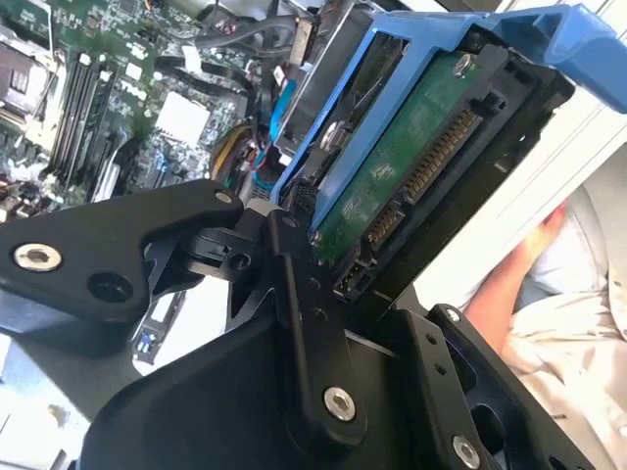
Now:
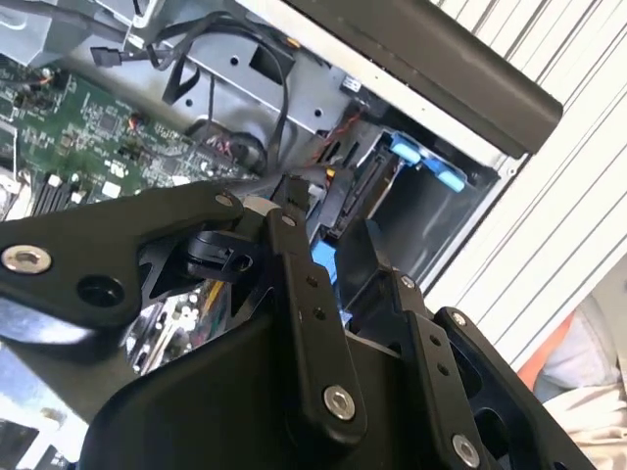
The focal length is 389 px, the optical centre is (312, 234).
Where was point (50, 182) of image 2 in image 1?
[81, 60]
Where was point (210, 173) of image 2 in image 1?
[219, 57]
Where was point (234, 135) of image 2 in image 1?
[239, 19]
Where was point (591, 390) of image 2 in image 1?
[577, 295]
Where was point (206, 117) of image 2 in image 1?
[213, 2]
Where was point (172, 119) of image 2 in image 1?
[185, 4]
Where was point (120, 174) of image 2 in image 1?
[141, 56]
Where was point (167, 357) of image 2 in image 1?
hidden
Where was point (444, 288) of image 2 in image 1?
hidden
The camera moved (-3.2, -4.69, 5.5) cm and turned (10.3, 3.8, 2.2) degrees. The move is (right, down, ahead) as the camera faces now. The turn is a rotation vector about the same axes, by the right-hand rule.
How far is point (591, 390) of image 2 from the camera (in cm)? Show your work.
Same point in image 1: (577, 295)
Lens distortion: small
With the camera's turn undone = (577, 295) rotated by (-10.3, -3.8, -2.2) degrees = (554, 355)
Disparity in x = 554 - 591 = -37 px
Pixels from centre = 554 - 312 = 242 px
Depth = (focal length * move right - pixels from centre * move ahead) / disparity = (389 * (-3.2) - 242 * 5.5) / (-37) = (-1244.8 - 1331) / (-37) = -2575.8 / (-37) = 69.6 cm
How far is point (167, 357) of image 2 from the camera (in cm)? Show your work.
Same point in image 1: hidden, so can't triangulate
Depth by eye ~ 40.1 cm
